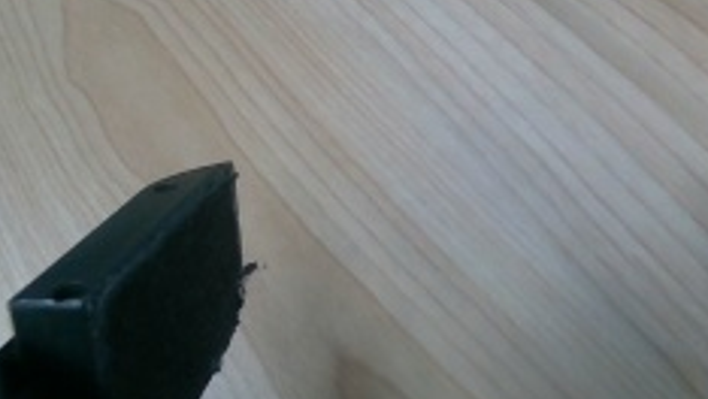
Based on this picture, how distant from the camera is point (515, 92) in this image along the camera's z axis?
14.4 cm

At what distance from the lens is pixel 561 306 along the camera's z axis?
12.0 centimetres

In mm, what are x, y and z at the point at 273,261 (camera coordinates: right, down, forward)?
(-15, 12, 133)

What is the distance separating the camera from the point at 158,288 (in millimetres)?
75

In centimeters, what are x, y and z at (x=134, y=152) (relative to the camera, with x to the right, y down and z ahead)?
(-4.8, -1.1, 15.2)

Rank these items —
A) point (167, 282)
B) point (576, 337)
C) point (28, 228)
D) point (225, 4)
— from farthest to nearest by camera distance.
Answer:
point (225, 4), point (28, 228), point (576, 337), point (167, 282)

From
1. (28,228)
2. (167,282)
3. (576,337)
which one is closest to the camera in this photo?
(167,282)

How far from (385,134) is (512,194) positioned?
0.03 metres

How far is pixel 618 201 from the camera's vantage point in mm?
128

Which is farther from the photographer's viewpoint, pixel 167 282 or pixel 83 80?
pixel 83 80

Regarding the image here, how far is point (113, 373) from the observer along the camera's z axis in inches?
2.64

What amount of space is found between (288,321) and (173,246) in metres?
0.05

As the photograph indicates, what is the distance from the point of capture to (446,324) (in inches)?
4.79

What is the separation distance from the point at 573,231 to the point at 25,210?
114 millimetres

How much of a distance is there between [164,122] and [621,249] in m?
0.10

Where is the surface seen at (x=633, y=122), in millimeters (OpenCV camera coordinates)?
(61, -17, 136)

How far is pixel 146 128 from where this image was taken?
0.15m

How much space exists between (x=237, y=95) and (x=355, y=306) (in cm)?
6.0

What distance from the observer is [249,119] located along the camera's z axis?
0.15 metres

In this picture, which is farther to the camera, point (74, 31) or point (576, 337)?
point (74, 31)

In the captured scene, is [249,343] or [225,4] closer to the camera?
[249,343]

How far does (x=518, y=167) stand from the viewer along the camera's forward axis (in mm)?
135
